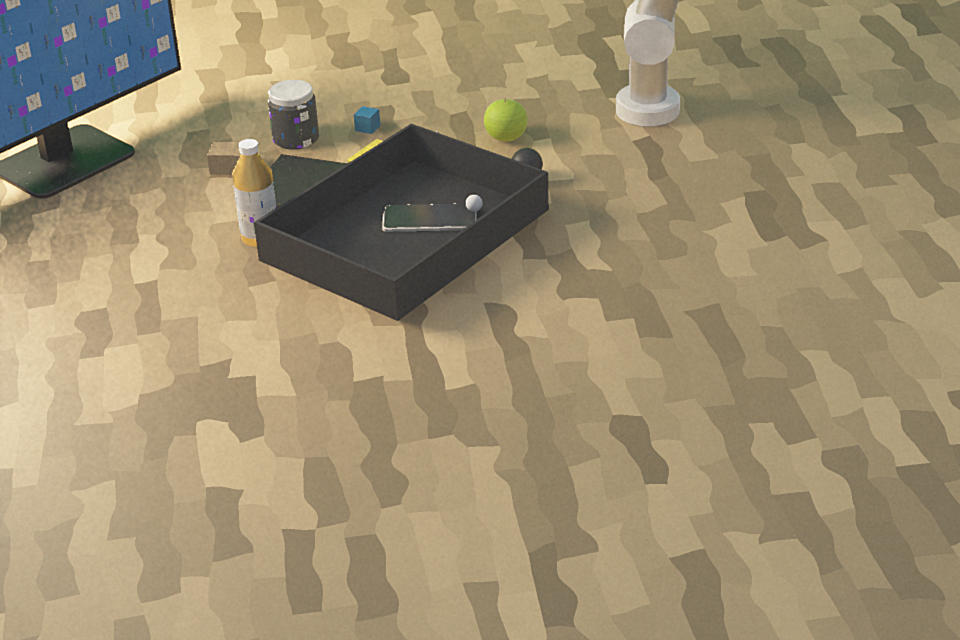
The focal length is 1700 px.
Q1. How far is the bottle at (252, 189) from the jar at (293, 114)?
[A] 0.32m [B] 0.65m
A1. [A] 0.32m

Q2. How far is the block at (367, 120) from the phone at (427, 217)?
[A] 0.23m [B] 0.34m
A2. [B] 0.34m

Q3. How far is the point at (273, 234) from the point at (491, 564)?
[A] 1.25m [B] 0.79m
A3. [B] 0.79m

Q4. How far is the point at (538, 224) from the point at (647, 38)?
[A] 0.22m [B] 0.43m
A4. [B] 0.43m

